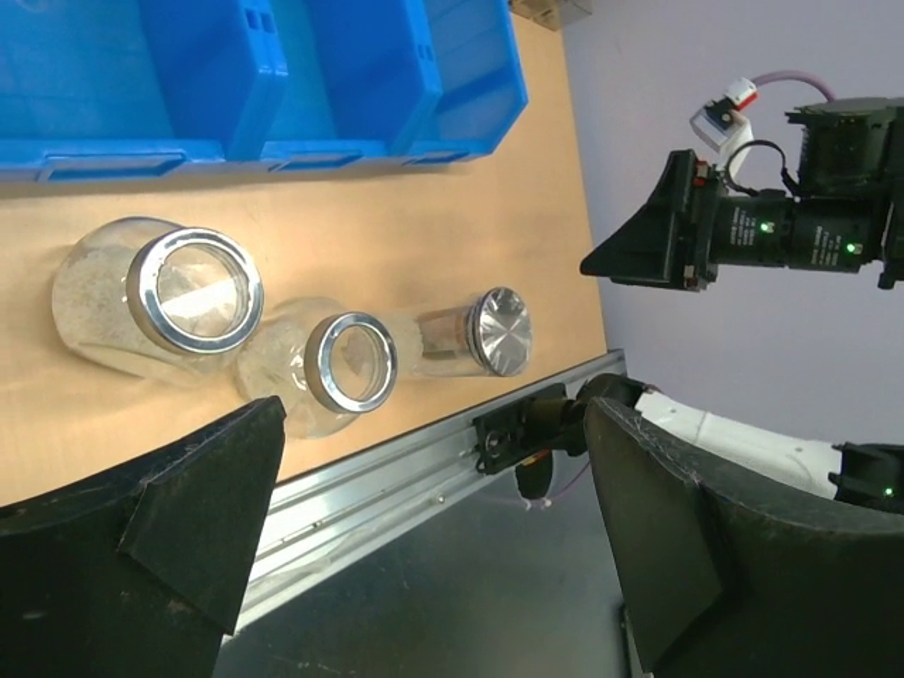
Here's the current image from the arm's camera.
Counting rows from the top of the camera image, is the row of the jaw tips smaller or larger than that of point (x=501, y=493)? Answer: smaller
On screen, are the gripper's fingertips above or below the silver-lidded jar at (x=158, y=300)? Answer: below
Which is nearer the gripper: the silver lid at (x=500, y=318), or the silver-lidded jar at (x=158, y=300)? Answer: silver-lidded jar
